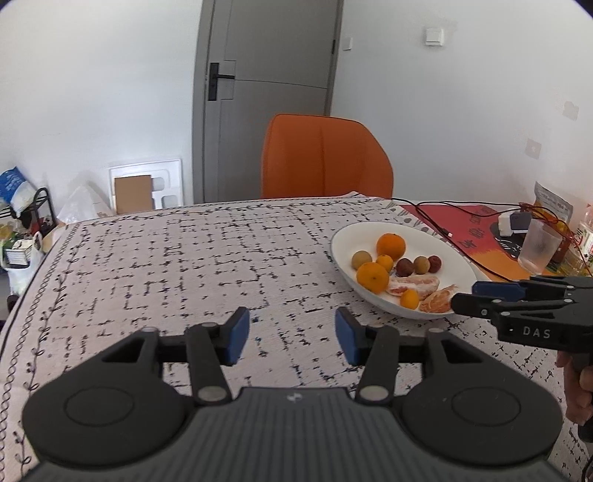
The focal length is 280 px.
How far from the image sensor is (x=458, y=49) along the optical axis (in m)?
0.73

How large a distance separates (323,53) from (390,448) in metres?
1.92

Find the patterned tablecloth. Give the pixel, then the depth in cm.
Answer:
(167, 260), 33.9 cm

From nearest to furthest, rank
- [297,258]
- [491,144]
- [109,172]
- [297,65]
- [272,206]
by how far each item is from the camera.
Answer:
[297,258] < [272,206] < [491,144] < [109,172] < [297,65]

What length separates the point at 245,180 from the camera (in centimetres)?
172.9

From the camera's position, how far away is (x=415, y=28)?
878mm

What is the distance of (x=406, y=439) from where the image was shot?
0.141 feet

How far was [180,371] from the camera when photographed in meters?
0.21

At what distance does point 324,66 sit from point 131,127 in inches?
49.50

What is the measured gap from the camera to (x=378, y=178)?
0.88 metres

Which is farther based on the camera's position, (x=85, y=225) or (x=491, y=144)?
(x=491, y=144)

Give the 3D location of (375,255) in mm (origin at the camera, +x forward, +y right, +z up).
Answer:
(388, 119, -12)

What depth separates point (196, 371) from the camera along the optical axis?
0.07m

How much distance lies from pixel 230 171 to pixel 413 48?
4.171ft

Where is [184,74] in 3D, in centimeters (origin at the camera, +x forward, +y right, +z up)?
(125.6, -62.3, 98.3)

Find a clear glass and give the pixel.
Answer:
(537,248)

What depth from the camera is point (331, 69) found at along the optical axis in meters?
1.53

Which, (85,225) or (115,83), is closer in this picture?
(85,225)

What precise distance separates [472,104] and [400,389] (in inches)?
40.68
